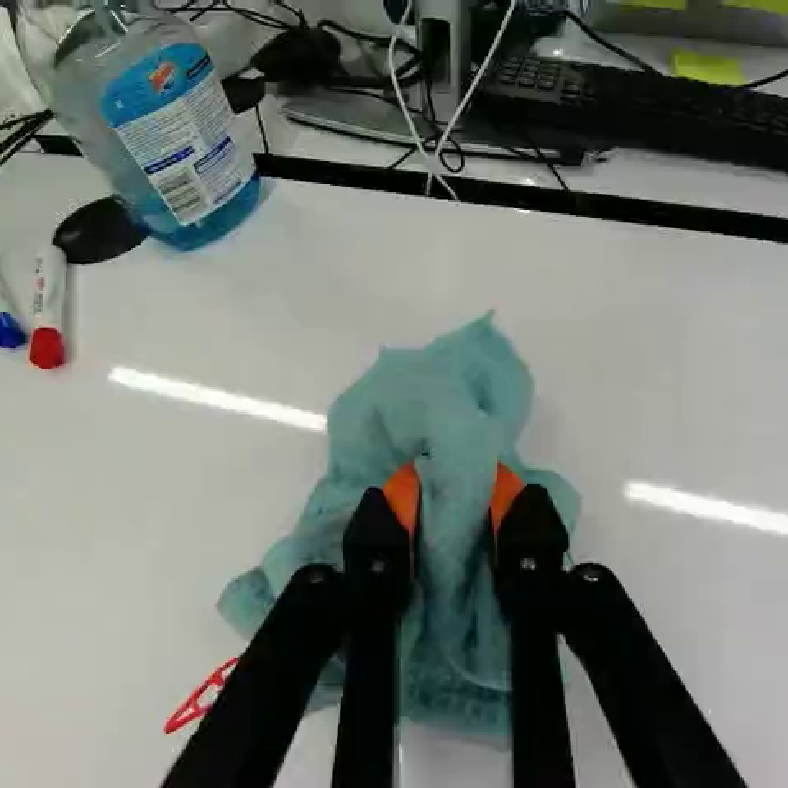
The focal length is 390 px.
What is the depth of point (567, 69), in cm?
39.9
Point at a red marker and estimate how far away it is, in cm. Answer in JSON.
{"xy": [50, 278], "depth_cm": 28.9}
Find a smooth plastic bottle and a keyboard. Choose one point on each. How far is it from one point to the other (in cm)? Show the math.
Smooth plastic bottle: pixel (123, 73), depth ~ 23.1 cm
Keyboard: pixel (611, 107), depth ~ 35.5 cm
Difference in the image plane ~ 35.5 cm
Depth difference = 35.5 - 23.1 = 12.4 cm
Distance = sqrt(difference in the image plane**2 + depth difference**2) = sqrt(35.5**2 + 12.4**2) = 37.6 cm
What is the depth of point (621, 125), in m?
0.362
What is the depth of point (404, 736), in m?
0.170
